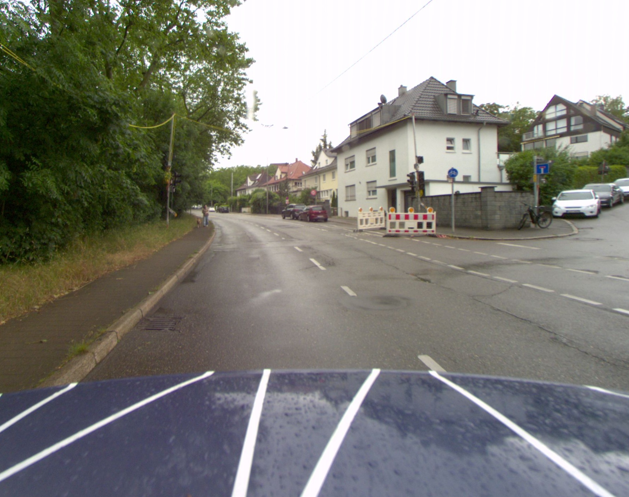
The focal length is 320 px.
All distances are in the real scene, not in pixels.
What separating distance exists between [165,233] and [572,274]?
518 inches

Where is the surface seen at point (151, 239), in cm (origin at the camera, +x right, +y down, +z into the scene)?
(-540, -26, 1002)

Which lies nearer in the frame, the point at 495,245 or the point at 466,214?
the point at 495,245

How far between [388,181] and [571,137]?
44502 mm

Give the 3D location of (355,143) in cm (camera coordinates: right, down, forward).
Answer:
(386, -1041, 3181)

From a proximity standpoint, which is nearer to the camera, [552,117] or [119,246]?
[119,246]

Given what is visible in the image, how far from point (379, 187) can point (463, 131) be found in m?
7.41

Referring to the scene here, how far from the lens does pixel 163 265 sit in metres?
8.15

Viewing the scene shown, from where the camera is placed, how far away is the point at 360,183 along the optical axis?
31.4 meters

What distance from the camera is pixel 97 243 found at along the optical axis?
8598mm

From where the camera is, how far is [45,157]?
5043mm

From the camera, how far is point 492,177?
27.1 metres

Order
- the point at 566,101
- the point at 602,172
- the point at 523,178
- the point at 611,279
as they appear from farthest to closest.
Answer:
the point at 566,101 > the point at 602,172 > the point at 523,178 > the point at 611,279

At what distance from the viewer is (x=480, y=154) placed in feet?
86.9

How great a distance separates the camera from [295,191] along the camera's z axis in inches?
2445

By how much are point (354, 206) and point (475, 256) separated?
23.1 m

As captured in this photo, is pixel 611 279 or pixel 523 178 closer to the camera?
pixel 611 279

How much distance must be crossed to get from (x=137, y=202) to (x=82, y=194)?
2.80m

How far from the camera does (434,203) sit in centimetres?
1895

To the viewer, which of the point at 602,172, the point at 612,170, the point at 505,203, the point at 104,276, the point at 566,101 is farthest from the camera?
the point at 566,101

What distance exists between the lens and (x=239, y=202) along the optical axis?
70166 millimetres

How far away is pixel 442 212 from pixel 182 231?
44.6 feet

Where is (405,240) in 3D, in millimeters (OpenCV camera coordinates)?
(3750, -418, 14605)
